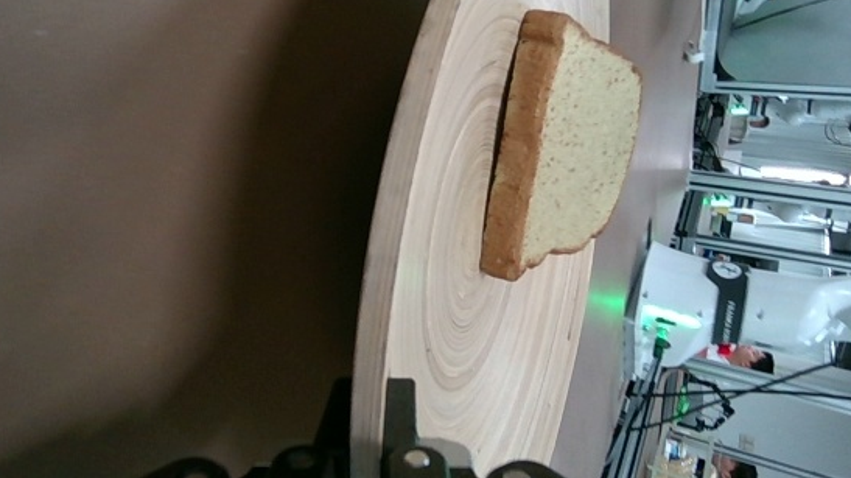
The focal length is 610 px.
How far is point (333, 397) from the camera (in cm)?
14.7
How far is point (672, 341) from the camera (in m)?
0.871
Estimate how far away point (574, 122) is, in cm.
27.3
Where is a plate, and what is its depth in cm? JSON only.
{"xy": [500, 319], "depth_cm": 29.5}
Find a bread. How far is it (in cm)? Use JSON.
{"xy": [570, 156], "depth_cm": 27.9}
